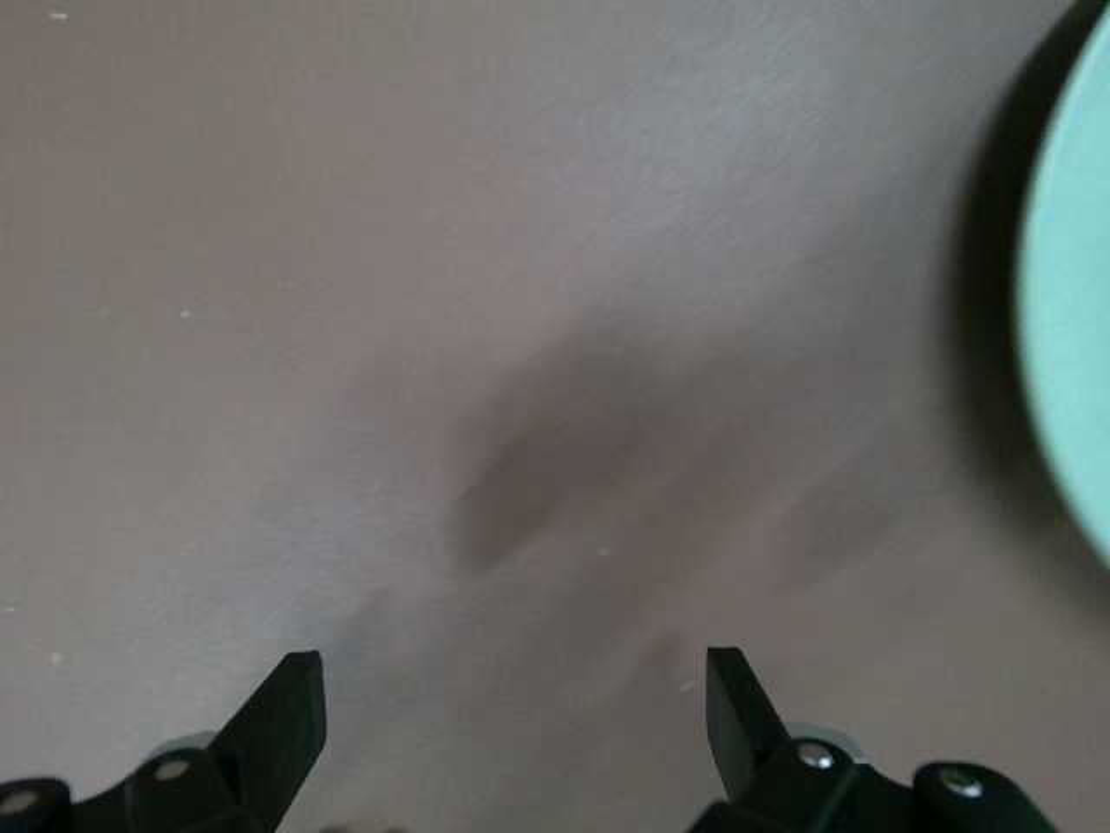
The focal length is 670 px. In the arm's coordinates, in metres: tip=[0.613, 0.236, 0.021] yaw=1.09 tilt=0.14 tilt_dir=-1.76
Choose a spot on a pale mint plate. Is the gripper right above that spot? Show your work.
Pale mint plate: pixel (1065, 235)
Where the gripper would land: (532, 616)
Error right in the picture: about 0.127 m
Error up in the picture: about 0.101 m
Picture right, in the arm's axes = (cos(yaw), sin(yaw)) = (cos(1.09), sin(1.09)) = (0.462, 0.887)
Picture up, in the arm's axes = (-sin(yaw), cos(yaw)) = (-0.887, 0.462)
Move = error right * picture right + error up * picture up = 0.127 * (0.462, 0.887) + 0.101 * (-0.887, 0.462) = (-0.031, 0.159) m
Target = tip + move = (0.613, 0.236) + (-0.031, 0.159) = (0.582, 0.395) m
Length of the move = sqrt((-0.031)^2 + 0.159^2) = 0.162 m
Lined up (within 0.02 m)? 0.162 >= 0.02, so no
